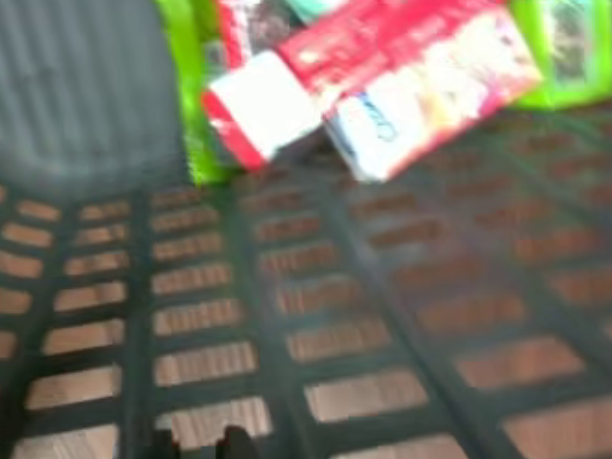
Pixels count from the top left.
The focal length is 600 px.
How far is the spot at [70, 233] from where the picture was taken?
1. 229 mm
2. 854 mm
3. 442 mm
Answer:
1. 229 mm
Depth of the spot at [310, 37] from the viewer?
1. 315 mm
2. 208 mm
Answer:
2. 208 mm
Q: distance between the spot at [552, 126] and the spot at [489, 179]?
1. 49 mm
2. 82 mm
3. 138 mm
4. 233 mm
Answer:
1. 49 mm
The spot at [375, 4] and the spot at [413, 8]: distance? (in millimetres)
Answer:
13 mm.
How far would I have to move to get from the spot at [6, 212] to the spot at [70, 233] in a straight line?
1. 6 mm
2. 29 mm
3. 3 mm
4. 14 mm
Answer:
2. 29 mm
Checking: how far is the spot at [375, 4] from my camera right now?
1. 210 mm
2. 102 mm
3. 434 mm
4. 49 mm
Answer:
1. 210 mm
From where this photo was taken, how far away is the spot at [489, 179]?
1. 92 mm
2. 144 mm
3. 227 mm
Answer:
3. 227 mm
distance camera the spot at [6, 212]
1. 76 mm
2. 110 mm
3. 159 mm
4. 229 mm
Answer:
4. 229 mm
